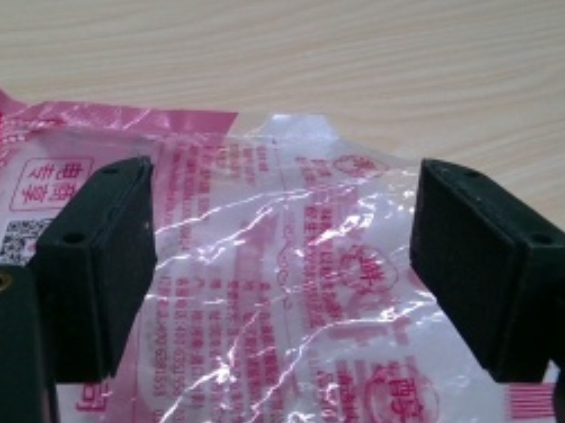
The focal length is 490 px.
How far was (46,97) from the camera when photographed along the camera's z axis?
21.9 centimetres

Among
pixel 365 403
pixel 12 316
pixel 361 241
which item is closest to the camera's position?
pixel 12 316

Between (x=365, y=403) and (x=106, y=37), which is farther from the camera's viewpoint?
(x=106, y=37)

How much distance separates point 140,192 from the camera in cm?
9.4

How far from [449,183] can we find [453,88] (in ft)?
0.700

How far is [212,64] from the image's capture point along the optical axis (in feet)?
0.835

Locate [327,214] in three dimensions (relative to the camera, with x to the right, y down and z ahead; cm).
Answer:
(1.5, 0.1, 16.6)

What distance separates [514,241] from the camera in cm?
6.7

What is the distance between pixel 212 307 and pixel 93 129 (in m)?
0.089

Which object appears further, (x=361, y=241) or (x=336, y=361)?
(x=361, y=241)

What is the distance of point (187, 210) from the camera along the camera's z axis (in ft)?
0.507

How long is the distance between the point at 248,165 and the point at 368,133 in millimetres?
85

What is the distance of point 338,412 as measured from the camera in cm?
13.5

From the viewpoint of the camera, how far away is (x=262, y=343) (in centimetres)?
14.3

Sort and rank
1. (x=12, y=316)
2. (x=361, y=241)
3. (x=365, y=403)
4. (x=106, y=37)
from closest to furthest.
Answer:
(x=12, y=316) < (x=365, y=403) < (x=361, y=241) < (x=106, y=37)

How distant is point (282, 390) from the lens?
0.136 meters

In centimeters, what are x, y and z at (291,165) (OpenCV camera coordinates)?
(0.3, -1.7, 17.9)

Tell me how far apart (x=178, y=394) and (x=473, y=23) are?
0.300 m

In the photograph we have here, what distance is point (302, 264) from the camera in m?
0.159

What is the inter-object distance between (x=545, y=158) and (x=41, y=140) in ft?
0.757

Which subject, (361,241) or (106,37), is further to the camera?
(106,37)

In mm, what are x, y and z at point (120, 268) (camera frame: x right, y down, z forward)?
(-27, 10, 82)

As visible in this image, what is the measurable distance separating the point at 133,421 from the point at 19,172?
9.3 cm
